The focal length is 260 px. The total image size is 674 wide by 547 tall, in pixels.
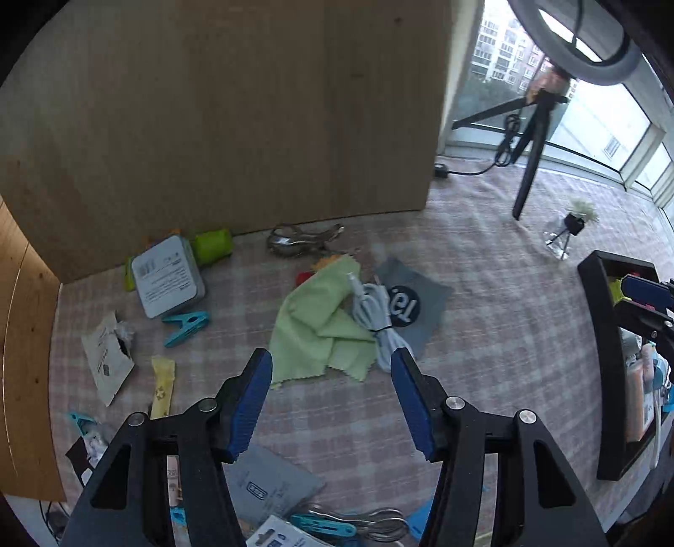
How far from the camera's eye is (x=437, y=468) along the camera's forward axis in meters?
0.168

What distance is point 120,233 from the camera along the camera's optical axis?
8.54 inches

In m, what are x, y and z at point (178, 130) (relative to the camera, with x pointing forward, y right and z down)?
(0.158, -0.128, -0.129)

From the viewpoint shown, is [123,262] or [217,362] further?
[123,262]

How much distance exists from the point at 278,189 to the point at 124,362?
0.230 meters

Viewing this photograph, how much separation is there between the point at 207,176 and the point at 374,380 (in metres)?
0.231

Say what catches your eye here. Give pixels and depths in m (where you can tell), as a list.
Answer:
- ring light (590, 72)
- grey pouch (278, 480): 0.165 m
- white box (169, 282): 0.206 m

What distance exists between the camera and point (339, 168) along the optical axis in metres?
0.222

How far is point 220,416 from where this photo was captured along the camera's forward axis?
0.069 m

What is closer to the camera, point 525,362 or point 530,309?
point 525,362

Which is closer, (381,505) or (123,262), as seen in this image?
(381,505)

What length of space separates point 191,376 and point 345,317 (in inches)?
6.00

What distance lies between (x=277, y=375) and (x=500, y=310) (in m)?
0.226

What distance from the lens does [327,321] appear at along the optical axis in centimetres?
21.5

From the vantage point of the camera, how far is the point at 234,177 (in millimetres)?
208

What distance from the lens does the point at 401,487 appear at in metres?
0.163

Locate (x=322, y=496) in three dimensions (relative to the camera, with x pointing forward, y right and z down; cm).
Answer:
(16.1, -0.8, 17.3)

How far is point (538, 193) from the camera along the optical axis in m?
0.308
